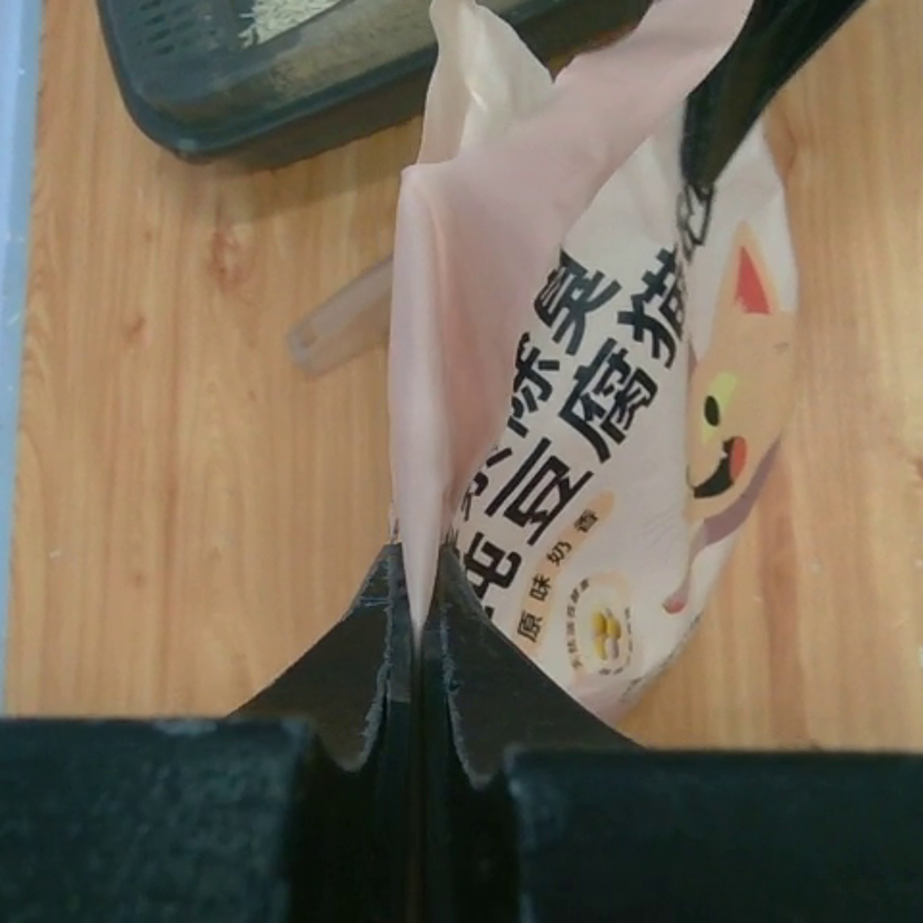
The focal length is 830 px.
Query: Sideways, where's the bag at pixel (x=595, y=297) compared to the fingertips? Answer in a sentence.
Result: The side offset from the fingertips to the bag works out to 4.5 cm right.
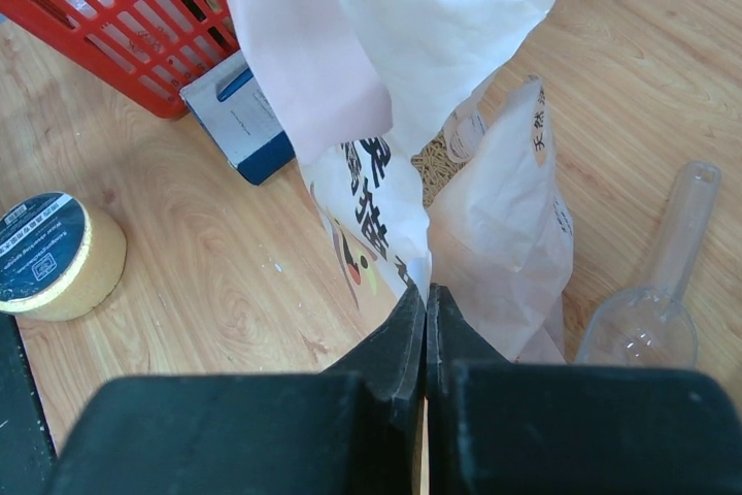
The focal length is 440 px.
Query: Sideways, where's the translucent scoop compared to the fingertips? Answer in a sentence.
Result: The side offset from the fingertips to the translucent scoop works out to 14.6 cm right.
